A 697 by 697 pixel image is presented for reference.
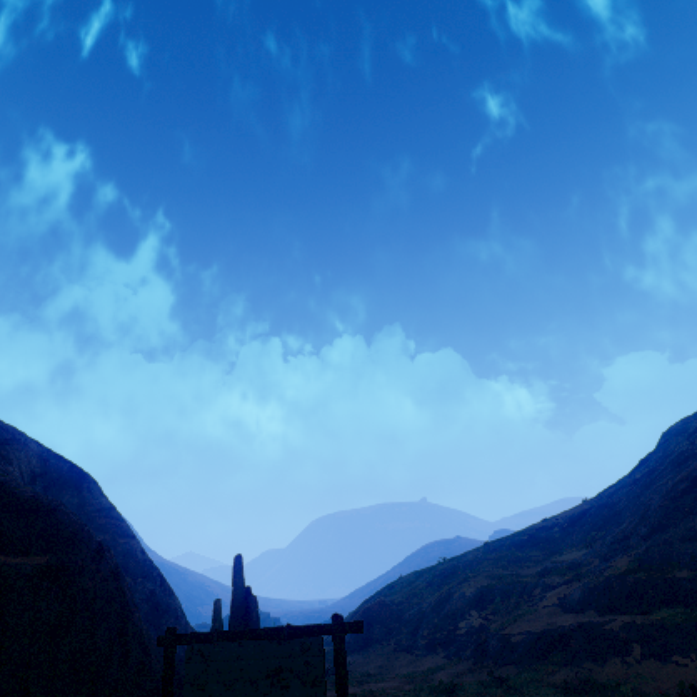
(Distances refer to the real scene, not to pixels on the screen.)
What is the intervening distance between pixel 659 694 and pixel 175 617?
962 inches

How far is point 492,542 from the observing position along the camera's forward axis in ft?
155

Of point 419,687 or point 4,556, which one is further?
point 419,687

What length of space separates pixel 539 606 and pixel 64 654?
22.3m

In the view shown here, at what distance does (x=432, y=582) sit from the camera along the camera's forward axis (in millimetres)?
44310

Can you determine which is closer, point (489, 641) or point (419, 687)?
point (419, 687)

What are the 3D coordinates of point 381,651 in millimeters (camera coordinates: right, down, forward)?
(1683, 17749, 34160)

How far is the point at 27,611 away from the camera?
11.0 meters

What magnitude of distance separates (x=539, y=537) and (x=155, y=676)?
36.4 metres

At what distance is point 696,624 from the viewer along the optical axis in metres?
18.3

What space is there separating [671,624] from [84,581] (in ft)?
58.3

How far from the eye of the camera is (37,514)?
14499 mm

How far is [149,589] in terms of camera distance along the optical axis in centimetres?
2998

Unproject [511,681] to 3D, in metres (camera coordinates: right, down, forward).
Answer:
(5.39, 11.15, 19.98)

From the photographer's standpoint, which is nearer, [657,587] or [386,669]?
[657,587]

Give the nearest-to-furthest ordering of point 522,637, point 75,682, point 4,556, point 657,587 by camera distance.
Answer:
point 75,682 → point 4,556 → point 657,587 → point 522,637

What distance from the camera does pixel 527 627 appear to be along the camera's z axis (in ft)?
81.1

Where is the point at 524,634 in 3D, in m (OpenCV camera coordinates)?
(7.11, 11.63, 24.14)

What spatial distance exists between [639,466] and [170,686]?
49980 millimetres

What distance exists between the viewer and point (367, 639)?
3684 cm

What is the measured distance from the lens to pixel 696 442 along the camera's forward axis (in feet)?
122

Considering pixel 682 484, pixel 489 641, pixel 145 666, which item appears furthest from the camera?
pixel 682 484

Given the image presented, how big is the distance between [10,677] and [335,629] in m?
6.81
